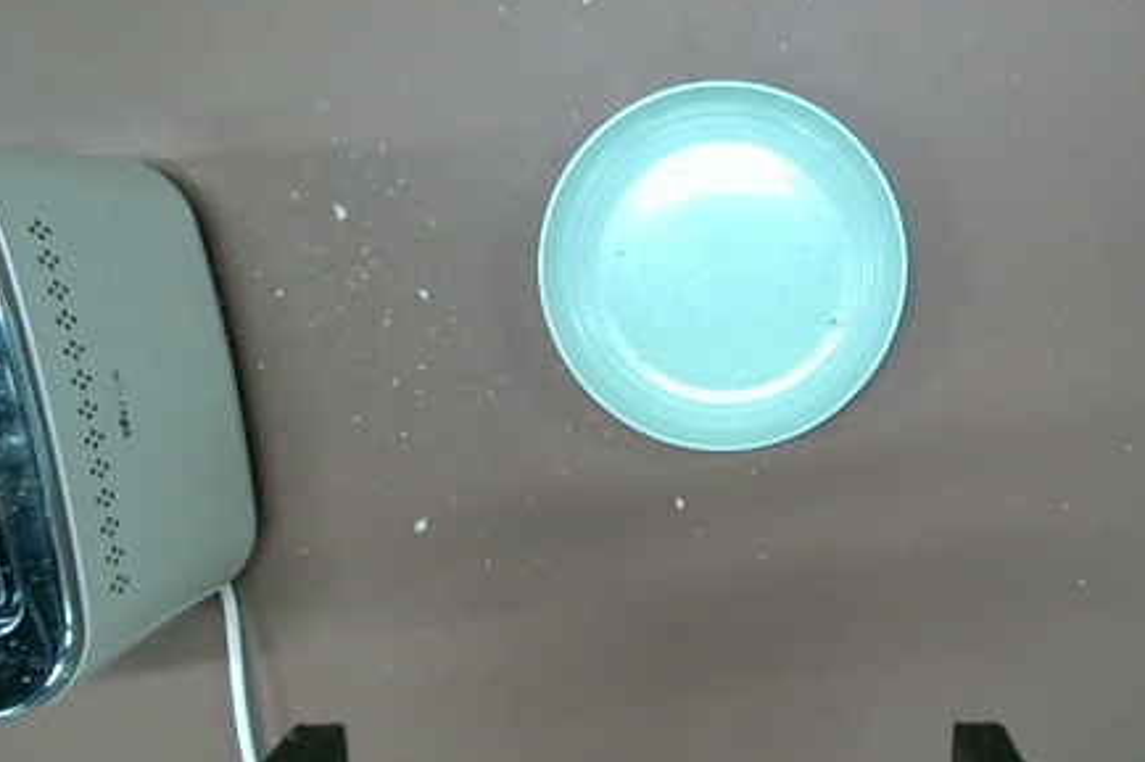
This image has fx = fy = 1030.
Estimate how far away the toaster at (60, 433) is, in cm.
46.3
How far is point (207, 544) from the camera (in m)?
0.526
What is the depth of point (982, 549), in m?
0.590
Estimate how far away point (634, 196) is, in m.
0.561
